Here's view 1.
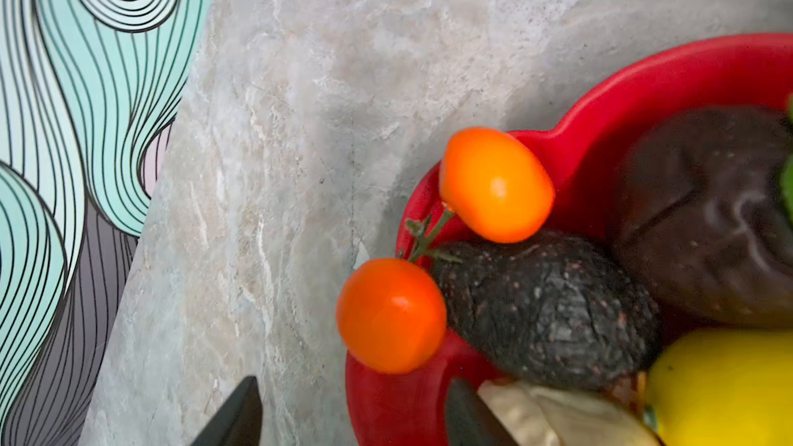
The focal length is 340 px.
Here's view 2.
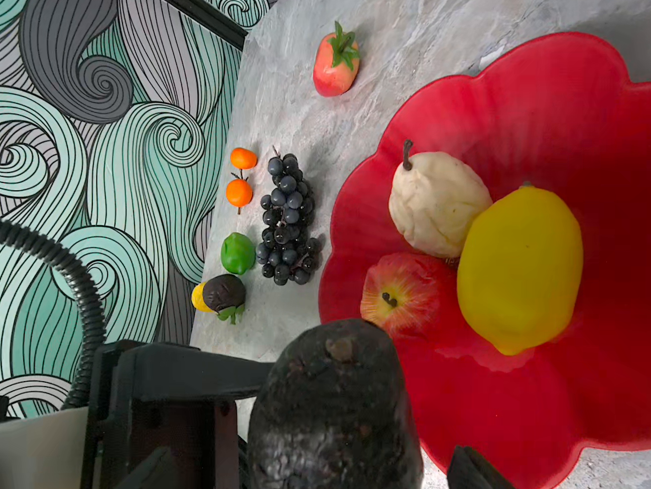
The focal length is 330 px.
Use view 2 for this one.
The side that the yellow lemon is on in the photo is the right.
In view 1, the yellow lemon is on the right.
